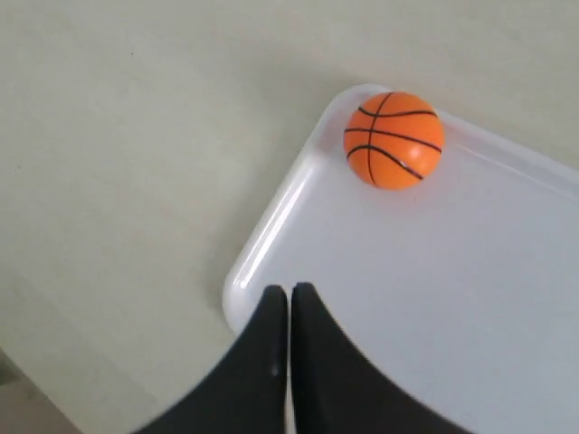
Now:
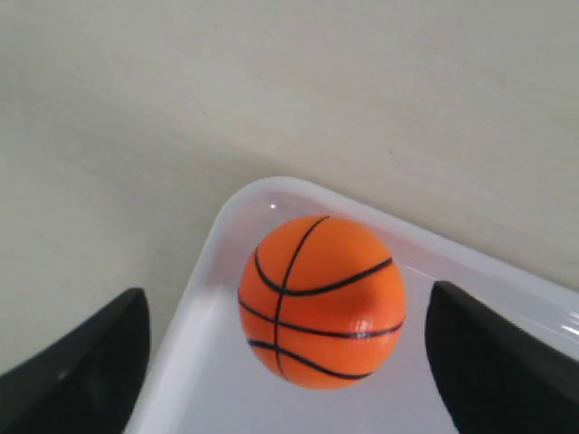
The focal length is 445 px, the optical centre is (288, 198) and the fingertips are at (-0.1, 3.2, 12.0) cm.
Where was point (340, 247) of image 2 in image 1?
[408, 100]
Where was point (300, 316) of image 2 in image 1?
[385, 127]
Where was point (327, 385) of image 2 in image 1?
[396, 184]
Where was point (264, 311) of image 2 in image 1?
[364, 127]
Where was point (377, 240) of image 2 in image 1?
[426, 104]
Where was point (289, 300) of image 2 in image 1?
[380, 119]
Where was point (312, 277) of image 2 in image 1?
[392, 110]
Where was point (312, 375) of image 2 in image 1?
[387, 164]
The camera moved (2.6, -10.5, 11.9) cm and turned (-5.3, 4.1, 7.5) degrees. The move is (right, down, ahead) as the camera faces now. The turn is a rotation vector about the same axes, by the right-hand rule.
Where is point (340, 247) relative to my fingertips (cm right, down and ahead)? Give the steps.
Match in image 1: (408, 100)
Lens distortion: small
Without the rotation = (408, 100) rotated by (5.3, -4.1, -7.5) degrees = (361, 45)
Disparity in y = 45 - 247 = -202 px
Pixels from centre = 45 - 198 = -153 px
Depth = (focal length * move down - pixels from centre * move ahead) / disparity = (445 * (-10.5) - (-153) * 11.9) / (-202) = (-4672.5 - (-1820.7)) / (-202) = -2851.8 / (-202) = 14.1 cm
Right of the camera = (x - centre x) * depth / focal length = (340 - 288) * 14.1 / 445 = 1.6 cm
Down from the camera = (y - centre y) * depth / focal length = (247 - 198) * 14.1 / 445 = 1.6 cm
Offset = (right, down, depth) - fingertips = (1.6, 1.6, 14.1) - (-0.1, 3.2, 12.0) = (1.7, -1.6, 2.1) cm
Between the fingers? no
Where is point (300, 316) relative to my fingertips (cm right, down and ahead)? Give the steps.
Match in image 1: (385, 127)
Lens distortion: small
Without the rotation = (385, 127) rotated by (5.3, -4.1, -7.5) degrees = (341, 75)
Disparity in y = 75 - 316 = -241 px
Pixels from centre = 75 - 198 = -123 px
Depth = (focal length * move down - pixels from centre * move ahead) / disparity = (445 * (-10.5) - (-123) * 11.9) / (-241) = (-4672.5 - (-1463.7)) / (-241) = -3208.8 / (-241) = 13.3 cm
Right of the camera = (x - centre x) * depth / focal length = (300 - 288) * 13.3 / 445 = 0.4 cm
Down from the camera = (y - centre y) * depth / focal length = (316 - 198) * 13.3 / 445 = 3.5 cm
Offset = (right, down, depth) - fingertips = (0.4, 3.5, 13.3) - (-0.1, 3.2, 12.0) = (0.5, 0.3, 1.3) cm
Between the fingers? maybe
